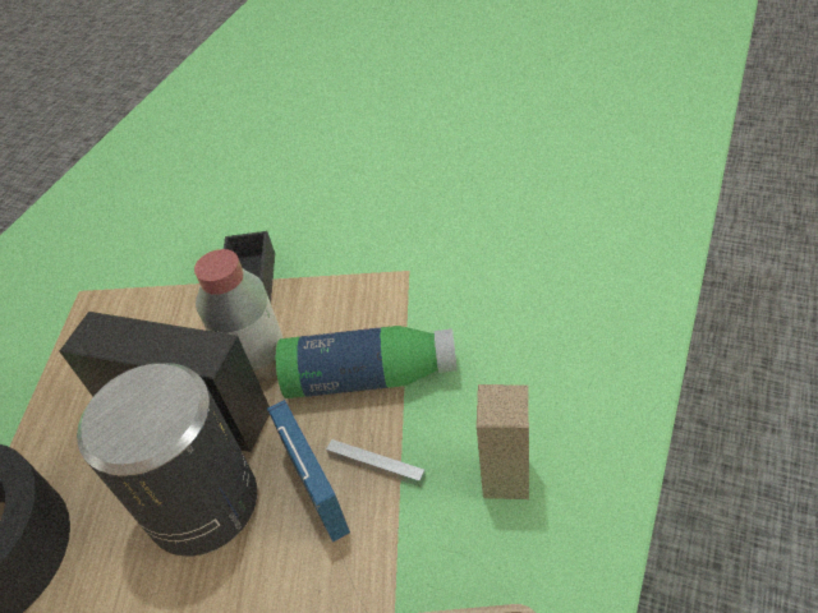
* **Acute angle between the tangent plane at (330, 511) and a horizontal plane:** 90°
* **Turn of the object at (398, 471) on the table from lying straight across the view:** 24°
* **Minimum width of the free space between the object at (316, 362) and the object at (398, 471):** 3.5cm
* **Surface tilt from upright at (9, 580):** 0°
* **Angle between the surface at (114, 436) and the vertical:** 90°
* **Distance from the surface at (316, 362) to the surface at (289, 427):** 6.1cm
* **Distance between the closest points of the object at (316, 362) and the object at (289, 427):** 2.7cm
